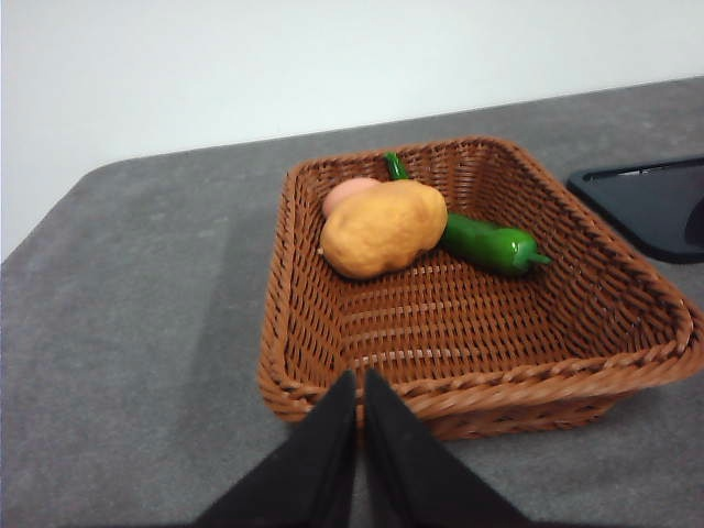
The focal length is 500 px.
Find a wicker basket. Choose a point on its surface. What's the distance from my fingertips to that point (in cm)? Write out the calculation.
Where the fingertips would meet: pixel (364, 384), depth ≈ 12.3 cm
Wicker basket: pixel (487, 354), depth ≈ 28.8 cm
Forward = object depth − fingertip depth = 28.8 − 12.3 = 16.5 cm
Right of the fingertips ≈ 7.3 cm
Down from the fingertips ≈ 2.3 cm
Straight-line distance = √(forward² + right² + down²) = √(16.5² + 7.3² + 2.3²) = 18.2 cm
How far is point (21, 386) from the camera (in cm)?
31.7
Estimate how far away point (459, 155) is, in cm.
43.6
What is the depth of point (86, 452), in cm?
26.7
